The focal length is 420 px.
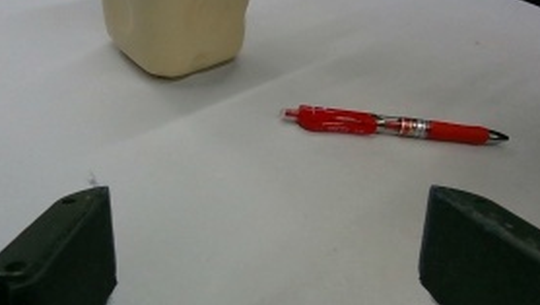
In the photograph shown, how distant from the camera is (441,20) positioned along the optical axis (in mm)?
449

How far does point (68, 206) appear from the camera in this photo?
0.274 ft

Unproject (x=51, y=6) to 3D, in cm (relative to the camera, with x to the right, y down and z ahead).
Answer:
(-18.7, -12.5, 35.4)

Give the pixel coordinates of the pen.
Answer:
(391,123)

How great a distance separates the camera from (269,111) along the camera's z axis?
285 millimetres

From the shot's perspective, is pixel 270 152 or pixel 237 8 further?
pixel 237 8

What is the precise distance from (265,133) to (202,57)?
7.4 centimetres

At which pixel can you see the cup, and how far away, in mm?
(175,6), 254 mm

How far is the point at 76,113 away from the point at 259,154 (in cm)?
11.5

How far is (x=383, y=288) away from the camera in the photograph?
19.4 centimetres

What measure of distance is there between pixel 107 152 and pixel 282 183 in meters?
0.100

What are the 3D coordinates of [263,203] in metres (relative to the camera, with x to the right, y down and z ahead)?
(-0.004, 0.027, 0.222)

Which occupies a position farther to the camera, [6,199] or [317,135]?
[317,135]

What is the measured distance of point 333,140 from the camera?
10.72 inches

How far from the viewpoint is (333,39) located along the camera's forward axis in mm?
380

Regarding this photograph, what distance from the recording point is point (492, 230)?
0.260 ft

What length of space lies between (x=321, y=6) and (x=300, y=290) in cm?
32.2

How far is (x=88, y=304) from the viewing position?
7.8 cm
